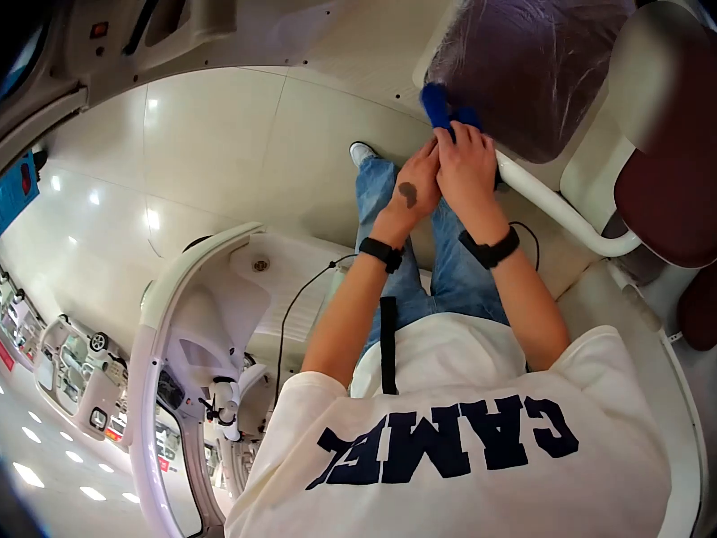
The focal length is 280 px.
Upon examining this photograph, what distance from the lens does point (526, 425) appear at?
188mm

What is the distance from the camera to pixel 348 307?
1.160 ft

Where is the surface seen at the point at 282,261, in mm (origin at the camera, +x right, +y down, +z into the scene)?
(-344, -32, 1207)

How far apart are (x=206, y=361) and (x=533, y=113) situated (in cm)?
125.2

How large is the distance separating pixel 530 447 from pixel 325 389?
0.785 ft

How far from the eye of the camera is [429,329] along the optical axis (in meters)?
0.46

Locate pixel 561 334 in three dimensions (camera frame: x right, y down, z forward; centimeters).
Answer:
(28.6, 9.4, 30.4)

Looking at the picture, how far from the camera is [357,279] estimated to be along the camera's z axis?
362mm

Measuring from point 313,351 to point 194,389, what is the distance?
1077 mm

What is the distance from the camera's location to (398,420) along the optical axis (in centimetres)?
24.5

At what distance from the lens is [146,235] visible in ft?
4.88

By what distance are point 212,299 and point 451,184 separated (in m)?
1.04

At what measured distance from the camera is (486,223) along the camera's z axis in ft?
1.07

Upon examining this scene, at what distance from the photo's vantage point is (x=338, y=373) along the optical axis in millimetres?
351

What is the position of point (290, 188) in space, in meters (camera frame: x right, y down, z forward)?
(-0.368, -0.429, 1.397)

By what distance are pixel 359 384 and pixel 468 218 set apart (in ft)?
1.18

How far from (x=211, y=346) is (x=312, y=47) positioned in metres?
1.06

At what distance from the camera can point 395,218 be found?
0.39 m
